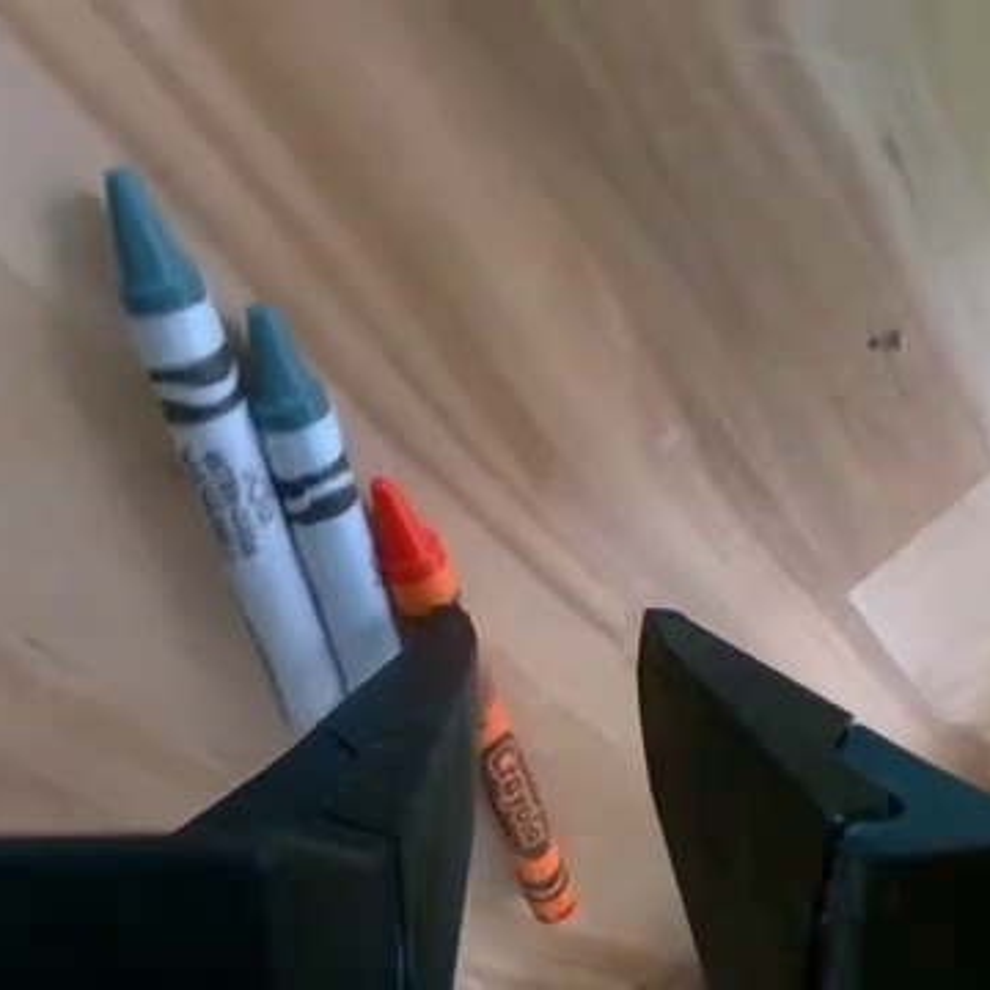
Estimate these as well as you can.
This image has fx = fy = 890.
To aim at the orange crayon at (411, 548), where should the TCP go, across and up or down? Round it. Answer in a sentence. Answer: Correction is 2 centimeters to the left and 1 centimeter up.
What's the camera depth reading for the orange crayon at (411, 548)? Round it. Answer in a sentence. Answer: It's roughly 11 centimeters from the lens.
